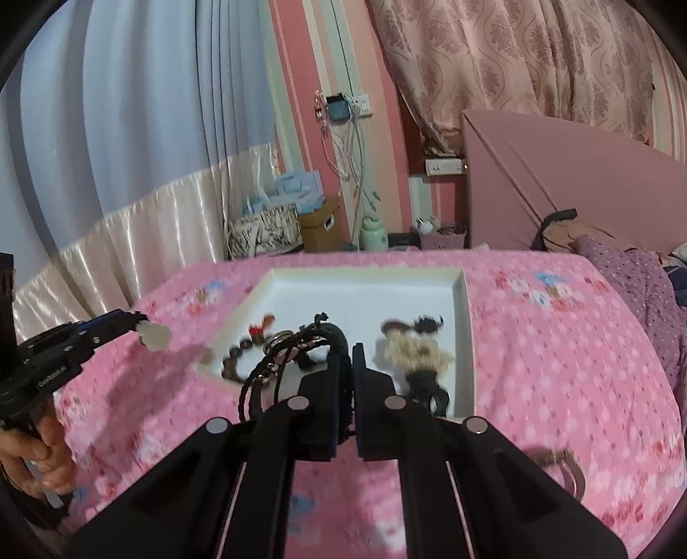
### How far does the spot at pixel (551, 139) lie from the point of view of this shot? [cm] A rough figure will do.
Its depth is about 66 centimetres.

### Hey, which is nearer the camera, the spot at pixel (247, 171) or the spot at pixel (200, 274)?
The spot at pixel (200, 274) is in front.

### At what distance from the camera does the spot at pixel (413, 152) appear? [cm] A rough figure will do.
Approximately 93 centimetres.

### i need the depth for the spot at pixel (287, 237)
[cm] A rough figure will do.
It's roughly 82 centimetres from the lens.

### Using depth, how far is the spot at pixel (413, 152) from the spot at pixel (247, 171)? [cm] A rough figure will do.
About 66 centimetres apart.

### What's the 3D distance the spot at pixel (287, 237) to the spot at pixel (311, 189)? [cm] A rough figure will do.
Estimated: 33 centimetres.

### What depth would a depth sensor at the camera report for the spot at pixel (161, 171)? [cm] A rough figure will do.
I'd estimate 54 centimetres.

### I need to know if the spot at pixel (311, 189) is closer than 58 centimetres to the camera. Yes or no?
No

